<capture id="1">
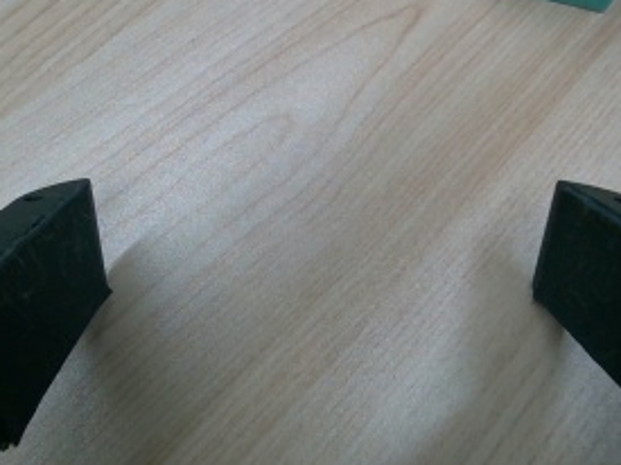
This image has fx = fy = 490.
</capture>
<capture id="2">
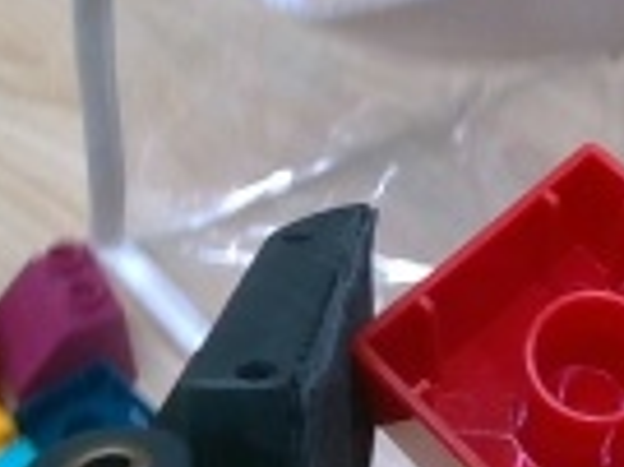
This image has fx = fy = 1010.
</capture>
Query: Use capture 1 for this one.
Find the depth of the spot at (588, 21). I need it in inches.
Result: roughly 5.1 inches
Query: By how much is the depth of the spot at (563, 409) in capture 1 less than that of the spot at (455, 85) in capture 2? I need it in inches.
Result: 12.2 inches
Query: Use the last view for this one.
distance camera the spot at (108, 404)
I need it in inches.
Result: roughly 11.1 inches
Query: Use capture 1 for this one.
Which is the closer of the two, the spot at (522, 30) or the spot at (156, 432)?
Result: the spot at (156, 432)
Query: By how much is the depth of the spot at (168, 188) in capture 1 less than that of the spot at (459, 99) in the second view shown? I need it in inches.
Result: 11.4 inches
